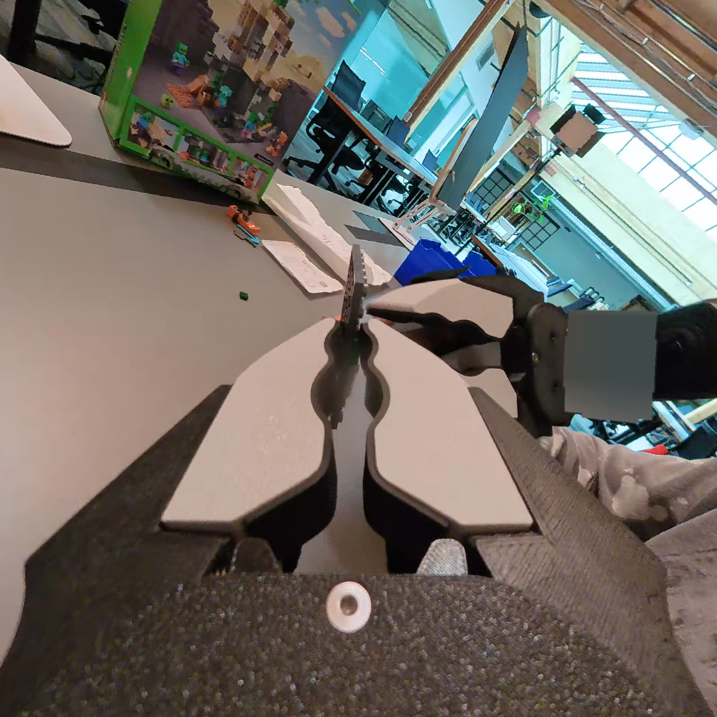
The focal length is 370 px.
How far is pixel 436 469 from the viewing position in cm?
7.3

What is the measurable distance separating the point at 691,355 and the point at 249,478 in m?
0.203

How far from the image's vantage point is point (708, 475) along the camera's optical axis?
333mm

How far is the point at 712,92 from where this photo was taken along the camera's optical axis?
3675 millimetres

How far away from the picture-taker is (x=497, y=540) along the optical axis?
6.3cm

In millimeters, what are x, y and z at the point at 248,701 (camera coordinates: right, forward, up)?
(-12, 42, -38)

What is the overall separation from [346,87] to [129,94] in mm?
3712

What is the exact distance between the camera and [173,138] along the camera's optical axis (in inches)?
16.66

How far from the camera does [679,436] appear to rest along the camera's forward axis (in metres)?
3.648

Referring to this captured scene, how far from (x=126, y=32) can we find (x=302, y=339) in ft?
1.621

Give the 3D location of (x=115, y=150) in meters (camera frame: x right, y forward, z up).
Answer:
(-0.266, 0.399, 0.227)

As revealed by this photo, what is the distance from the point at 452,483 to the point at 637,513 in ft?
1.276

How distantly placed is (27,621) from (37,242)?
0.970 feet

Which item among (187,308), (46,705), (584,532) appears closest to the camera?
(46,705)

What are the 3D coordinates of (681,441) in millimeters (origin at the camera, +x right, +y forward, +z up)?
(3082, 3594, -790)

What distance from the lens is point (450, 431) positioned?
0.082 meters

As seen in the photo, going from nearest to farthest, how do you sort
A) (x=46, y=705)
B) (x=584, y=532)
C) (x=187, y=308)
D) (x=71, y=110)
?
(x=46, y=705) → (x=584, y=532) → (x=187, y=308) → (x=71, y=110)

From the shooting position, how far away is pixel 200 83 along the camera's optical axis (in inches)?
15.74

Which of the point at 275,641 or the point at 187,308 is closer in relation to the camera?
the point at 275,641

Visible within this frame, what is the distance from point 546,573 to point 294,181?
870mm

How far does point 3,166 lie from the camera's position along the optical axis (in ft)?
0.916

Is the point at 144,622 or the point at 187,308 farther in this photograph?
the point at 187,308
